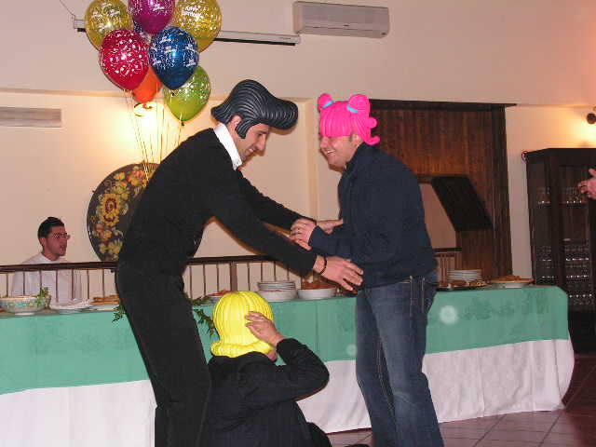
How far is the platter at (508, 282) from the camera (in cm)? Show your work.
Edge pixels: (489, 281), (533, 281)
Real size: about 28.5 cm
Size in pixels = 533 - 489 = 44 px
Focal length: about 950 px
Depth = focal length * real size / size in pixels = 950 * 28.5 / 44 = 615.3 cm
